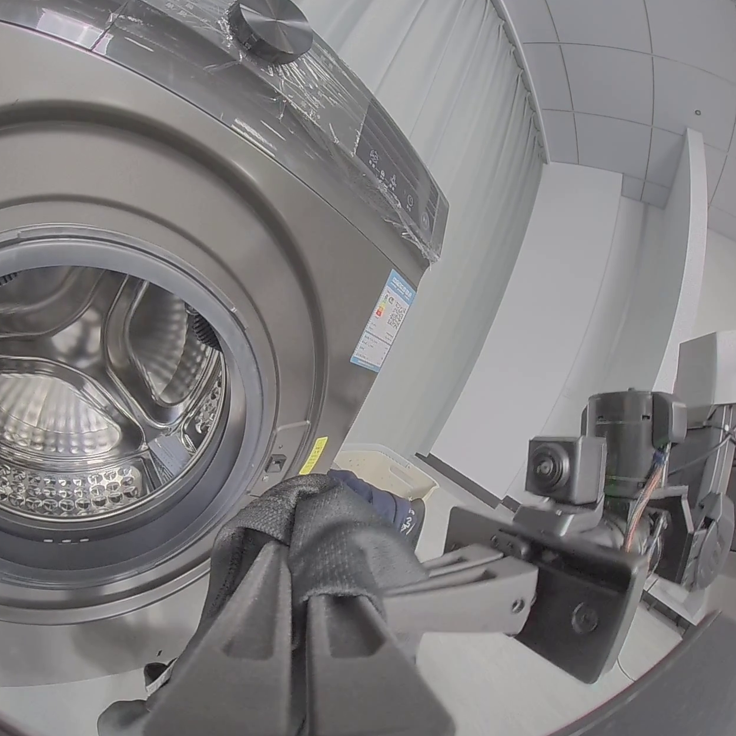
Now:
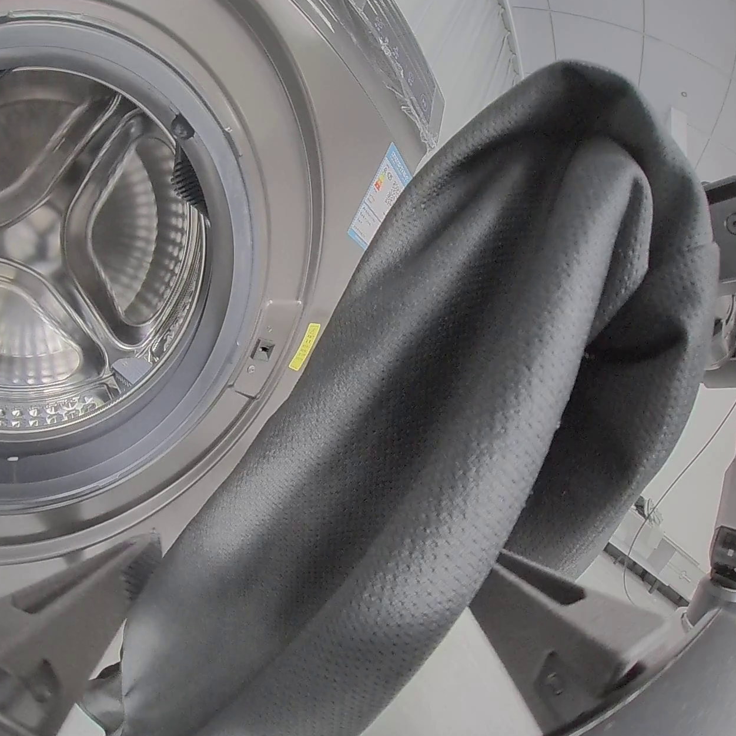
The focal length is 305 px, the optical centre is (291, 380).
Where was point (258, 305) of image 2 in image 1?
[270, 432]
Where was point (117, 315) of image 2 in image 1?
[152, 400]
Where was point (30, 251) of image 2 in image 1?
[74, 343]
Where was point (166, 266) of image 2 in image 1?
[193, 358]
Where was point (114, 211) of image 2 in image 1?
[149, 305]
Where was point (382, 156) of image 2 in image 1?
[382, 285]
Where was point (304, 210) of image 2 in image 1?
[308, 351]
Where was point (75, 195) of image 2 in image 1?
[112, 303]
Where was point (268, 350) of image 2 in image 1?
[280, 463]
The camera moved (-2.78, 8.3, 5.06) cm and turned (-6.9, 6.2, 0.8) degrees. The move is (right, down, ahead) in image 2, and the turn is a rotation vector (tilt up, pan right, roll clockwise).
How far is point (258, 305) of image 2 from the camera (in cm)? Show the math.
Same point in image 1: (270, 432)
Lens distortion: small
Corrected for the turn = (270, 432) rotated by (6.9, -6.2, -0.8) degrees = (237, 396)
Disparity in y = 396 - 305 = 91 px
Pixels from centre = 396 - 380 = 16 px
Depth = (focal length · move down - pixels from centre · move ahead) / disparity = (305 · 8.3 - 16 · 5.06) / 91 = (2531.5 - 80.96) / 91 = 2450.54 / 91 = 26.9 cm
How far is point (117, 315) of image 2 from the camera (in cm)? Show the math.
Same point in image 1: (152, 400)
Lens distortion: too large to triangulate
Depth by eye ≈ 46.1 cm
